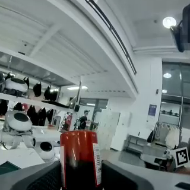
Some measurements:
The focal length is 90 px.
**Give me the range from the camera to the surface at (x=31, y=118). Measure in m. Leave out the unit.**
1.24

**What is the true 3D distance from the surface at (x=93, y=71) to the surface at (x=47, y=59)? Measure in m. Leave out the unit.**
1.53

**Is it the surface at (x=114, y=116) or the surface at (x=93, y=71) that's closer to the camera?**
surface at (x=93, y=71)

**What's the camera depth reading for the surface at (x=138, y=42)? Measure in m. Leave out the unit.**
3.96

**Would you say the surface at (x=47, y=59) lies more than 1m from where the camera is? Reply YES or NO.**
YES

